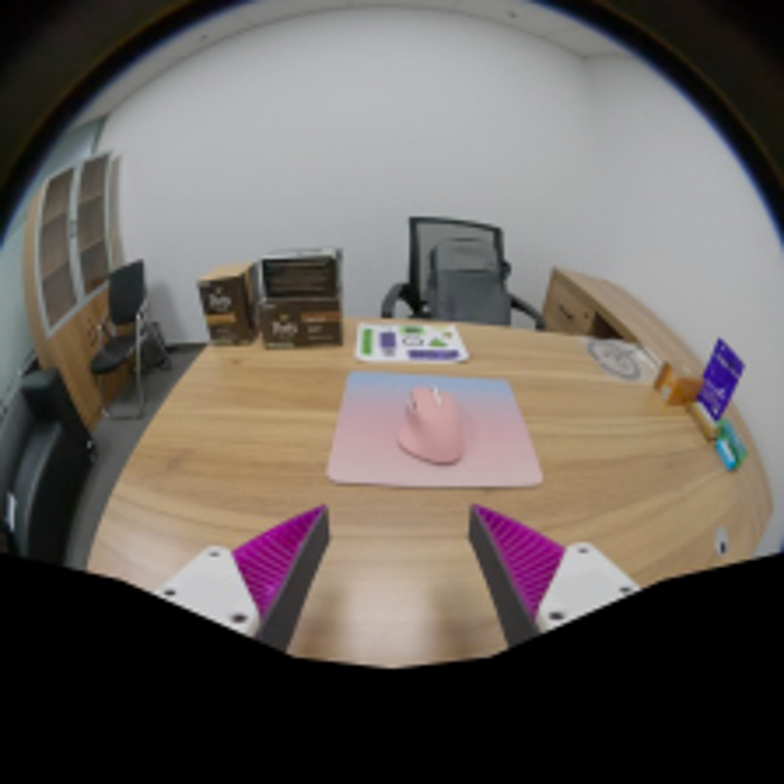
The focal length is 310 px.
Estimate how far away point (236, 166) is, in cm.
117.1
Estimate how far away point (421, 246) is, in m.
1.196
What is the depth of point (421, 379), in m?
0.482
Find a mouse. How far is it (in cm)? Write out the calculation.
Pixel: (432, 432)
Opposite edges: (432, 390), (432, 460)
Apparent size = 460 − 390 = 70 px
Physical size ≈ 8.7 cm
Depth = focal length × physical size ÷ apparent size = 310 × 8.7 ÷ 70 = 38.5 cm
